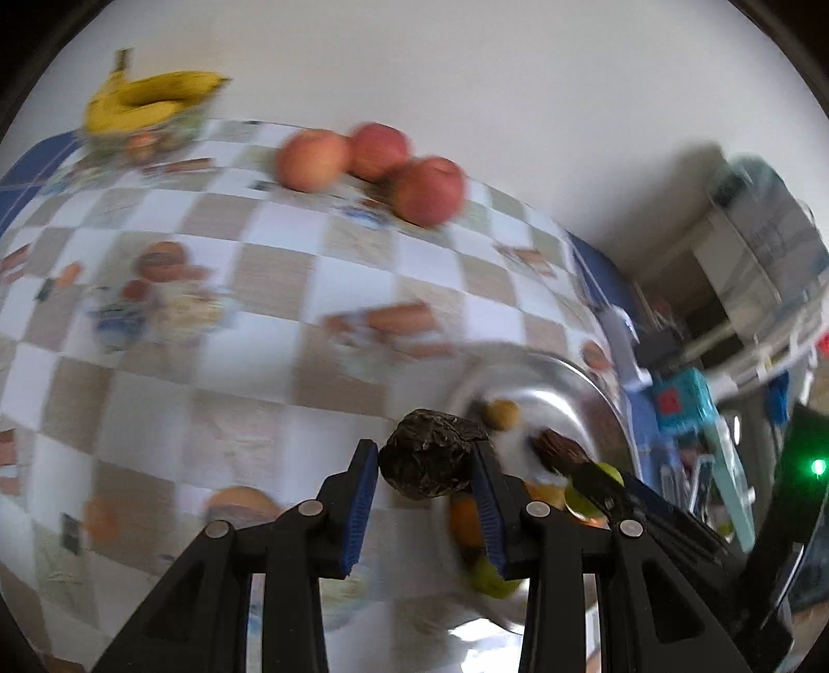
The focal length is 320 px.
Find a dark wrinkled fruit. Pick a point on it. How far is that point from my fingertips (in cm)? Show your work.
Where the fingertips would meet: pixel (419, 446), depth ≈ 13.1 cm
Dark wrinkled fruit: pixel (433, 453), depth ≈ 10.9 cm
Forward = object depth − fingertip depth = 10.9 − 13.1 = -2.2 cm
Right of the fingertips ≈ 0.5 cm
Down from the fingertips ≈ -0.3 cm
Distance = √(forward² + right² + down²) = √((-2.2)² + 0.5² + (-0.3)²) = 2.3 cm
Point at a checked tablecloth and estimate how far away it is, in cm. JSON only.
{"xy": [259, 311], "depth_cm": 20.4}
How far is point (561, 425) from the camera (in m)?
0.28
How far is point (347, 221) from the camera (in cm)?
27.1
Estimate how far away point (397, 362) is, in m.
0.23
